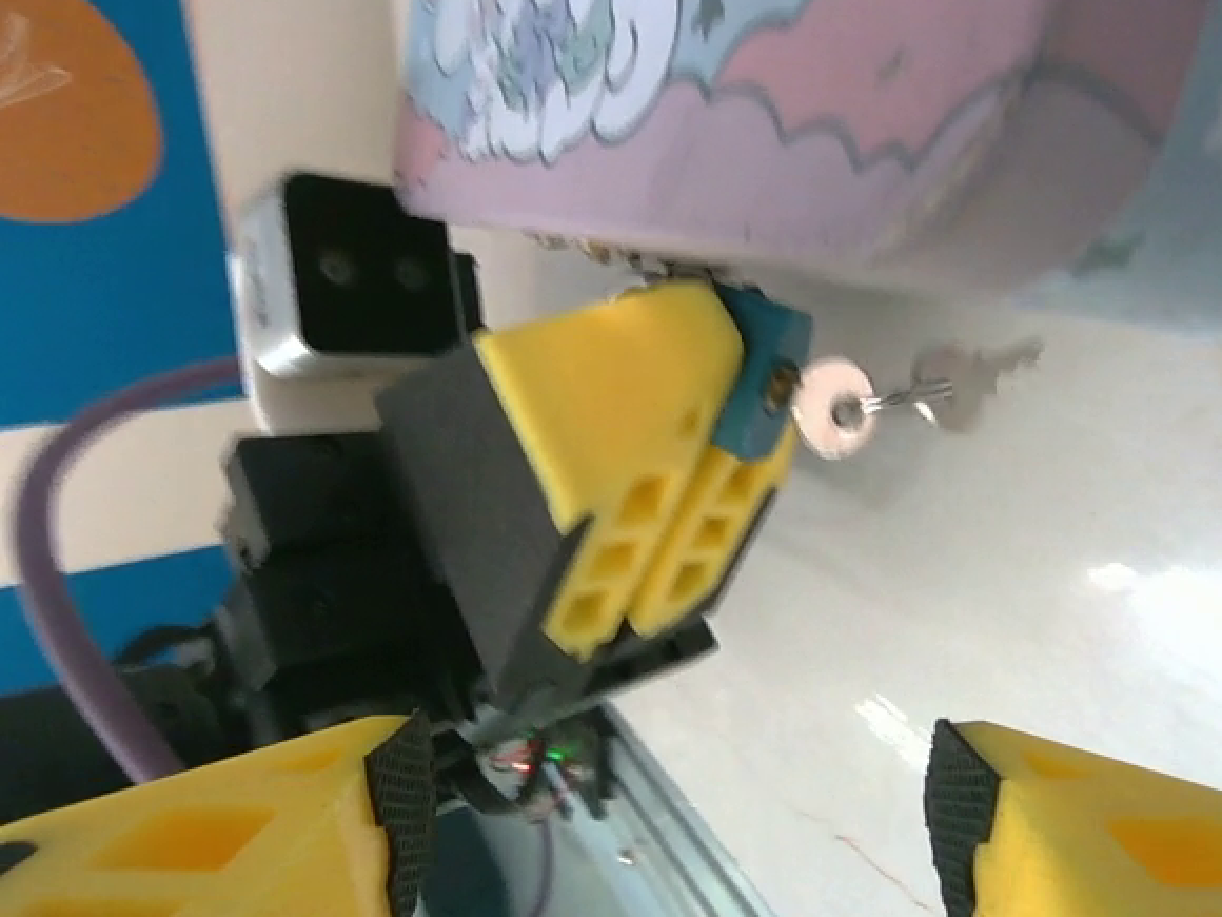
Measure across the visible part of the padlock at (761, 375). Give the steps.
Real span ≈ 2.6 cm
Edge pixels: (759, 458), (764, 296)
Apparent span = √((764 − 759)² + (458 − 296)²) = 162 px
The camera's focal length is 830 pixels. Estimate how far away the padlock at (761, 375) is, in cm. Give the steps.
Distance from the camera = focal length × real span ÷ apparent span = 830 × 2.6 ÷ 162 = 13.3 cm
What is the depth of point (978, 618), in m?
0.192
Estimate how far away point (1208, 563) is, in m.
0.142
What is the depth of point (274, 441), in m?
0.159
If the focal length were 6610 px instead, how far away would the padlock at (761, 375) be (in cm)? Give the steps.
Distance from the camera = focal length × real span ÷ apparent span = 6610 × 2.6 ÷ 162 = 106.1 cm
